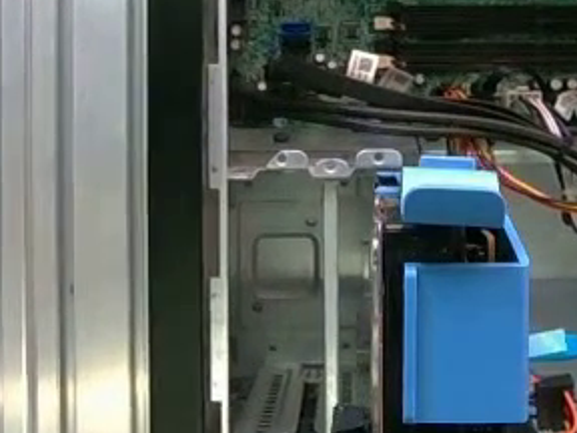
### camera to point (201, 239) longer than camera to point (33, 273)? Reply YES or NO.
NO

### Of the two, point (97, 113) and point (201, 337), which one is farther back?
Point (97, 113), by depth.

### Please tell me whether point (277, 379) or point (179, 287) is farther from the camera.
It would be point (277, 379).

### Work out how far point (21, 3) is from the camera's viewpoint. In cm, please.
It's about 45.7 cm away.

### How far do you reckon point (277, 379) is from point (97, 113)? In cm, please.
About 17.9 cm.

